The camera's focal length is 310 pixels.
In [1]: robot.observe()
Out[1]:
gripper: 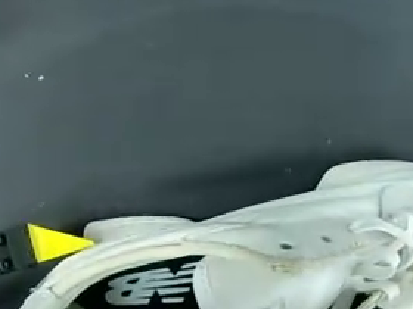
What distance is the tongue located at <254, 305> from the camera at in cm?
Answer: around 9.6 centimeters
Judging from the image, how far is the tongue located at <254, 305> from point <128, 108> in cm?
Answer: around 15.3 centimeters
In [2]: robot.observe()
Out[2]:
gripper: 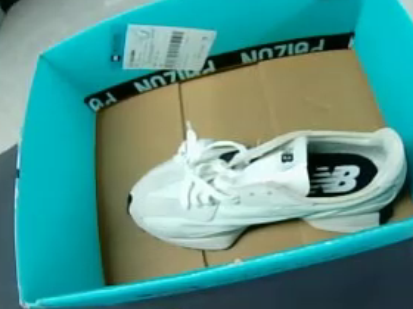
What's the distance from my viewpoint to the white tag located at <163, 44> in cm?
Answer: around 37.5 centimeters
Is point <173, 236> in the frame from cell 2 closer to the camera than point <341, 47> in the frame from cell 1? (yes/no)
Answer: no
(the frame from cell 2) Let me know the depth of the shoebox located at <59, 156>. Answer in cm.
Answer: around 35.4 centimeters
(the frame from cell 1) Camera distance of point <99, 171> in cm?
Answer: around 20.1 centimeters
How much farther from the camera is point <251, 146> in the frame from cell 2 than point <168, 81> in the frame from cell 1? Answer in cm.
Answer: 17.6 centimeters
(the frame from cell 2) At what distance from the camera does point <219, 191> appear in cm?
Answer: around 27.0 centimeters
